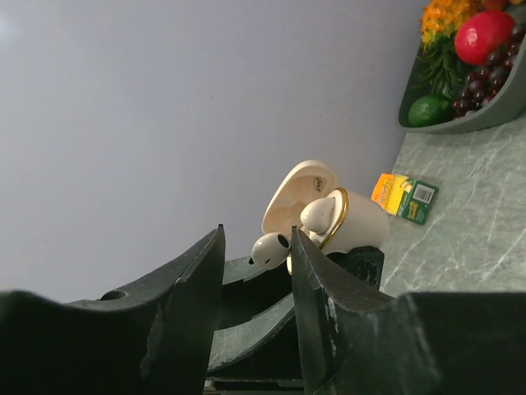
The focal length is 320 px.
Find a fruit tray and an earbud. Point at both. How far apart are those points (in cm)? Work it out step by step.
Fruit tray: pixel (508, 103), depth: about 42.4 cm
Earbud: pixel (271, 250), depth: about 17.2 cm
Difference across the image: about 35.1 cm
Depth difference = 42.4 - 17.2 = 25.2 cm
Distance = sqrt(difference across the image^2 + depth difference^2) = sqrt(35.1^2 + 25.2^2) = 43.2 cm
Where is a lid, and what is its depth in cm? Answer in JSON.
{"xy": [311, 180], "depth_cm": 15.1}
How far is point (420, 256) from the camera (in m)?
0.547
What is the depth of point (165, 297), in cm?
7.2
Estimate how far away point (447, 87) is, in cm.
56.2
